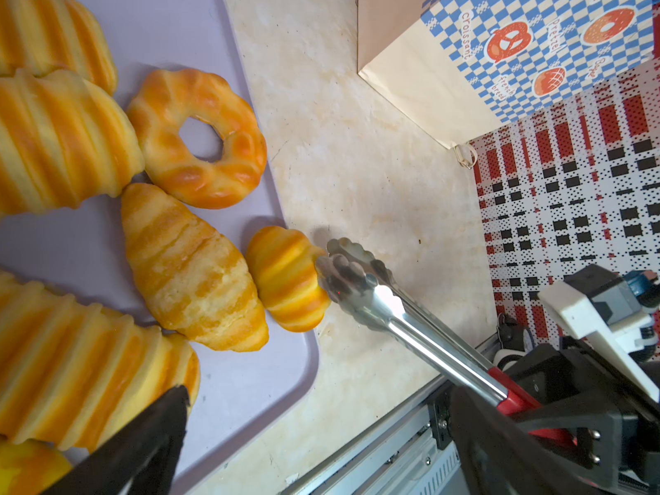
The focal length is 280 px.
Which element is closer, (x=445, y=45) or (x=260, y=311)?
(x=260, y=311)

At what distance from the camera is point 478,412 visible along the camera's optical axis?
0.08 metres

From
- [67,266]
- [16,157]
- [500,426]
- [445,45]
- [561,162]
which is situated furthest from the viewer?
[561,162]

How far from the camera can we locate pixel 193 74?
207 millimetres

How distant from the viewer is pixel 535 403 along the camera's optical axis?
247mm

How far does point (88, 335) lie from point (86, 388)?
24 mm

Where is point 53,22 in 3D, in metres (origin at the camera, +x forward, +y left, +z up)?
(0.144, 0.151, 0.114)

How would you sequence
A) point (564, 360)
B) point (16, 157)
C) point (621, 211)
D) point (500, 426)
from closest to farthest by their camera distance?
point (500, 426)
point (16, 157)
point (564, 360)
point (621, 211)

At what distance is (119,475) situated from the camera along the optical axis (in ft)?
0.20

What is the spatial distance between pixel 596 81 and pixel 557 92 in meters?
0.04

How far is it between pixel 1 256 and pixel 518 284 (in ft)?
2.69

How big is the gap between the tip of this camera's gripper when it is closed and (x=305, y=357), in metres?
0.19

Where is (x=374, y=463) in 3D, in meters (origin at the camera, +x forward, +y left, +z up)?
(0.322, -0.050, -0.230)

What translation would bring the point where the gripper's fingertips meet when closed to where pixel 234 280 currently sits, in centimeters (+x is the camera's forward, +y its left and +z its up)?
(9.5, 6.2, 2.9)

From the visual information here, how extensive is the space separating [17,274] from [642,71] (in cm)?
87.3

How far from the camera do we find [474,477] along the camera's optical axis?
85 millimetres

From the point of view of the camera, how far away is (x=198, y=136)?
0.23 meters

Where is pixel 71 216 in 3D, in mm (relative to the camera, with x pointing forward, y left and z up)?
(168, 163, 18)

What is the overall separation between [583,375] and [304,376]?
23.3cm

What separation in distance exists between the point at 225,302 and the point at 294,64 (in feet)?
0.89

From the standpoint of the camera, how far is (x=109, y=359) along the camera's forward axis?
14.2 cm

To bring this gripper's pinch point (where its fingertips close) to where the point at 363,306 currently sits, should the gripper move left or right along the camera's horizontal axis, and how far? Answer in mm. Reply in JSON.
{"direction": "right", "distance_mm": 31}

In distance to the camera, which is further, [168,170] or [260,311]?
[260,311]

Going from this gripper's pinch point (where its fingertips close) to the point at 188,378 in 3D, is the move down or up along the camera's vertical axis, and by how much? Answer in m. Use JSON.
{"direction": "down", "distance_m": 0.026}

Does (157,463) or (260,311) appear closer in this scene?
(157,463)

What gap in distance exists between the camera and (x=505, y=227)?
27.10 inches

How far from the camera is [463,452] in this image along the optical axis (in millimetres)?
90
